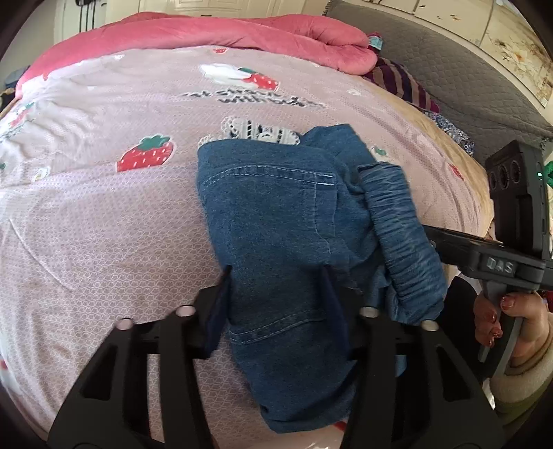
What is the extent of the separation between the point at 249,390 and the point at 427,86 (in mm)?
1524

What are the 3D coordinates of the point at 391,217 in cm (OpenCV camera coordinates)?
(7.4, -0.2, 12.2)

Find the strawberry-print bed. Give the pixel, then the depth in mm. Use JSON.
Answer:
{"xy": [104, 225], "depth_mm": 121}

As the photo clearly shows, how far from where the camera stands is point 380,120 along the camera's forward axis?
36.0 centimetres

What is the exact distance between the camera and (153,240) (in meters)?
0.13

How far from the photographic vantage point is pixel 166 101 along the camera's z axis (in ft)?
0.77

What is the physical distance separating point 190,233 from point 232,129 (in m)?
0.08

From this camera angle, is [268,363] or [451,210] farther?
[451,210]

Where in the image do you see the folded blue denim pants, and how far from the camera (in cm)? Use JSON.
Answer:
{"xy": [277, 221], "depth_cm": 11.5}

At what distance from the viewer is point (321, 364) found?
0.09 m

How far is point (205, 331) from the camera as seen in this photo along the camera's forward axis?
66mm

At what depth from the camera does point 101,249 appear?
11.0cm

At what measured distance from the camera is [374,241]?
0.13 metres

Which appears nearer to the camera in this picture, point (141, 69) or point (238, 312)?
point (238, 312)

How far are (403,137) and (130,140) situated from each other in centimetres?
45.5

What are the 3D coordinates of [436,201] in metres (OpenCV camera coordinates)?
(0.228, -0.026, 0.240)

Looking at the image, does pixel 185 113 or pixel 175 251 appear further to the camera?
pixel 185 113

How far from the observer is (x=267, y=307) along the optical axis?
0.327 feet

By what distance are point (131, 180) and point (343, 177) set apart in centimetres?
17.2
